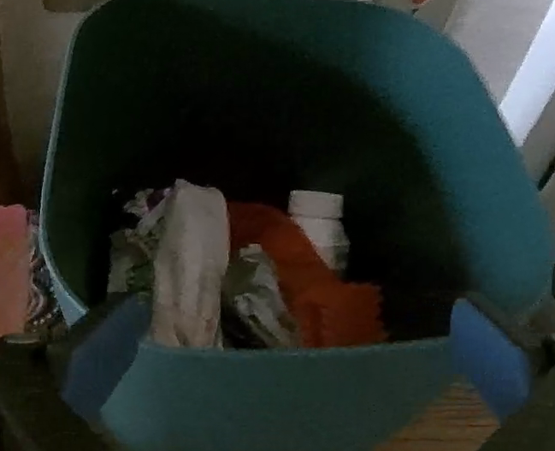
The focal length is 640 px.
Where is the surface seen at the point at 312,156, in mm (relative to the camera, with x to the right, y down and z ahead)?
(24, -48, 440)

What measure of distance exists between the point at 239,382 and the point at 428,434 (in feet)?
1.037

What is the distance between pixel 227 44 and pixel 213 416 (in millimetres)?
213

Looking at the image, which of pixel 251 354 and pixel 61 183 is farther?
pixel 61 183

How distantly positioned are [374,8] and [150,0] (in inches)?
5.16

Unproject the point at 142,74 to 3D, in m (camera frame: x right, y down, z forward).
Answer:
(-0.079, -0.087, 0.356)

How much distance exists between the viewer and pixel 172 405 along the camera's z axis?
25.2 centimetres

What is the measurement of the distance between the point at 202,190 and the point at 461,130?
0.158m

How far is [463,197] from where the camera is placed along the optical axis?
0.345 metres

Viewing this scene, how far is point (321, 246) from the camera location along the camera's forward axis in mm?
435

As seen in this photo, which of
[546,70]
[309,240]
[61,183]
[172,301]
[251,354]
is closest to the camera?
[251,354]

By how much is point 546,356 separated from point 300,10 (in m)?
0.295

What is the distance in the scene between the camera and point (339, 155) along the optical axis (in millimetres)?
437

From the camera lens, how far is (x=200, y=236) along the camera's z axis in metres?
0.368

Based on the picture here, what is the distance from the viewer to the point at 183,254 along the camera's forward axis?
1.172 ft

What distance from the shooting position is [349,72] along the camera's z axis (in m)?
0.389

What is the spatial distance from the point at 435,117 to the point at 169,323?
19.6 centimetres

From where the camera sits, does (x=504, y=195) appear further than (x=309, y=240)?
No

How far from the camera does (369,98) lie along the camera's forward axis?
401 mm

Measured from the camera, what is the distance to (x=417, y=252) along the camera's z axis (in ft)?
1.293

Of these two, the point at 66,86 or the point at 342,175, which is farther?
the point at 342,175

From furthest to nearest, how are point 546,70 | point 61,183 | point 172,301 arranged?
point 546,70
point 172,301
point 61,183

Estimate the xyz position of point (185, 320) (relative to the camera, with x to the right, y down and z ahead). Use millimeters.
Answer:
(-49, 52, 338)
